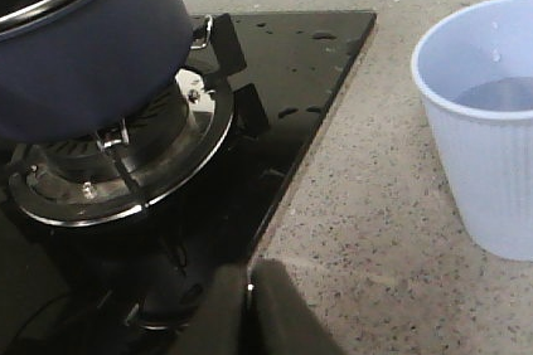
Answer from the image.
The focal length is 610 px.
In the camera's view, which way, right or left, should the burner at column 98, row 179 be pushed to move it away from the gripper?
Left
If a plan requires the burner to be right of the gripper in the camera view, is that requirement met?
No
